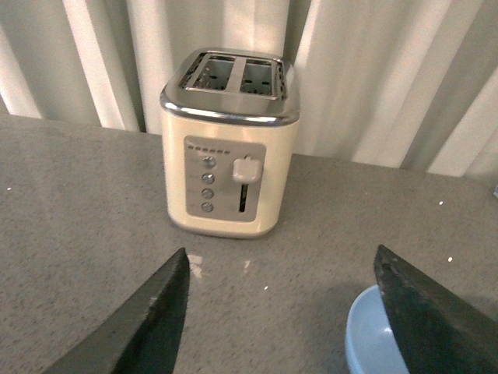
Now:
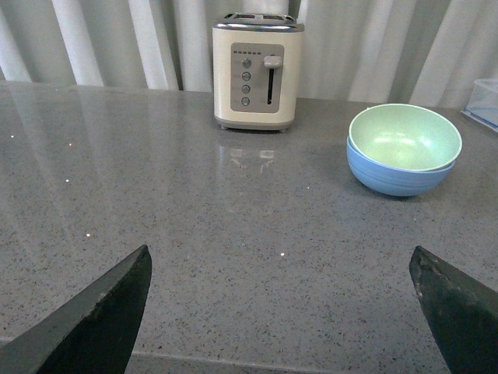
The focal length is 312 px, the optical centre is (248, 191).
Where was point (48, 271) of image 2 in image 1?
out of view
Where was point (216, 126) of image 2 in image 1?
[172, 221]
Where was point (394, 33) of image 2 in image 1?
[420, 90]
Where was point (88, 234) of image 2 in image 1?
out of view
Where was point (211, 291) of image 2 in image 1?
out of view
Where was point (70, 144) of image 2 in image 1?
out of view
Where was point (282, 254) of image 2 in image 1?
out of view
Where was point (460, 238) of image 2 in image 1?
out of view
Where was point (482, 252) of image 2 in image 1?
out of view
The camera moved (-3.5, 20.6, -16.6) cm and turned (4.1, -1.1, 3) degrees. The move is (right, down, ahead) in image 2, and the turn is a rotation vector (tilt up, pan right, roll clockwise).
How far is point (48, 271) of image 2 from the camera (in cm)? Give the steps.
Same point in image 1: out of view, so can't triangulate
Estimated depth ≈ 28.6 cm
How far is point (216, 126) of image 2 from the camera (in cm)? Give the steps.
Same point in image 1: (172, 221)
Lens distortion: small
Corrected for the turn = (172, 221) rotated by (-4.1, 1.1, -3) degrees = (180, 247)
Shift in y = 247 - 126 = 121 px
Pixels from centre = 247 - 191 = 56 px
Depth = (focal length * move down - pixels from centre * move ahead) / shift = (312 * 20.6 - 56 * (-16.6)) / 121 = (6427.2 - (-929.6)) / 121 = 7356.8 / 121 = 60.8 cm
